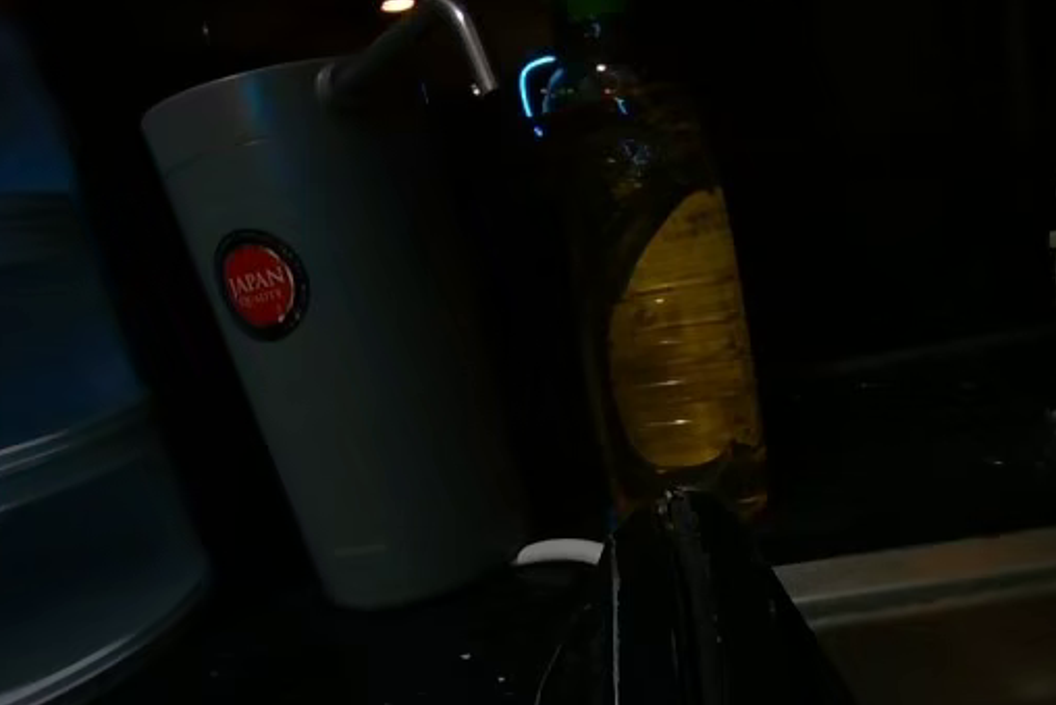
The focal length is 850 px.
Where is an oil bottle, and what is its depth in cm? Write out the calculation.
Location: (668, 350)
Edges: (575, 262), (730, 234)
Size in pixels = √((730 - 575)² + (262 - 234)²) = 158 px
Real size ≈ 7.7 cm
Depth = focal length · real size / size in pixels = 850 · 7.7 / 158 = 41.4 cm
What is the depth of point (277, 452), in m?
0.39
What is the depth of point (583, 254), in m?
0.41
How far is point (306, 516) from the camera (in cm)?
39.7
